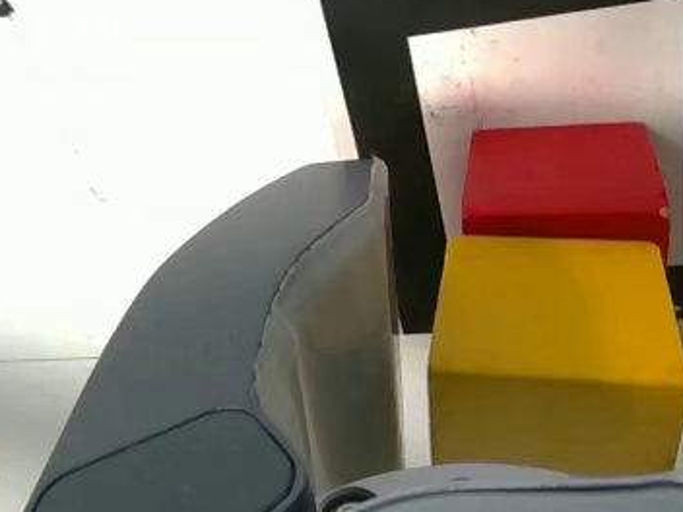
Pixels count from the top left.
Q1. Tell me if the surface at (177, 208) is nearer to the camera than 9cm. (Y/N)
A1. N

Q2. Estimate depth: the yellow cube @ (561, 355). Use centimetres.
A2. 12.0cm

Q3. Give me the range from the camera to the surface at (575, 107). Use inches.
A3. 6.8in

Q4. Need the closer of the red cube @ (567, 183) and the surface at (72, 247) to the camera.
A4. The red cube @ (567, 183)

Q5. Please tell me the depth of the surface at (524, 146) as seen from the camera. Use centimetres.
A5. 17.1cm

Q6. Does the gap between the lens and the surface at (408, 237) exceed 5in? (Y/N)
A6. Y

